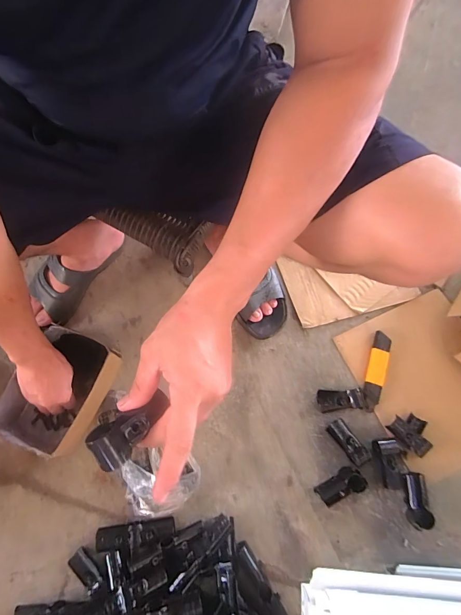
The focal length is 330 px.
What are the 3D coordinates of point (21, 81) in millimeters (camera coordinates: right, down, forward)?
(-218, -235, 313)

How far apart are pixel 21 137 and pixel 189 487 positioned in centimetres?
58.3

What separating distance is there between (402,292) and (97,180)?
62.6 centimetres

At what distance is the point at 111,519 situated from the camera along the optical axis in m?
0.578

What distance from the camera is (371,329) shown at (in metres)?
0.697

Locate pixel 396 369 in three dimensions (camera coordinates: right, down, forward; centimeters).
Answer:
(30.9, 11.6, 67.4)

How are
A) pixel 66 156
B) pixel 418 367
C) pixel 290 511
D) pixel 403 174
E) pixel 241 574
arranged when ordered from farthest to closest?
pixel 418 367
pixel 290 511
pixel 241 574
pixel 66 156
pixel 403 174

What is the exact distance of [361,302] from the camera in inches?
28.22

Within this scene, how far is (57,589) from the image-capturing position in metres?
0.547

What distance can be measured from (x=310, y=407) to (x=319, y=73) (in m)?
0.542

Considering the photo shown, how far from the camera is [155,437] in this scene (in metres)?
0.306

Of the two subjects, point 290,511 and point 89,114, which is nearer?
point 89,114

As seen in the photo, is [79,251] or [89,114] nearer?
[89,114]

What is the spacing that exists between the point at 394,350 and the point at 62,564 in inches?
28.06

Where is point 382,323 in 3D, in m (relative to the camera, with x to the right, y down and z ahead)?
(0.297, 0.029, 0.700)

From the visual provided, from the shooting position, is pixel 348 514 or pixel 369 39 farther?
pixel 348 514

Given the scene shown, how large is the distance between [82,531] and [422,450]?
61.9cm

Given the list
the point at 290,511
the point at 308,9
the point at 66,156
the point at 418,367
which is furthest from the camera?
the point at 418,367

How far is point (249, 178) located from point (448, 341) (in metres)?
0.580

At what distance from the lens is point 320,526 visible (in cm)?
61.3

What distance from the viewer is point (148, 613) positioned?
1.621 ft

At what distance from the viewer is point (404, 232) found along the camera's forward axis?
313 mm

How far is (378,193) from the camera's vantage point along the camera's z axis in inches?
12.71
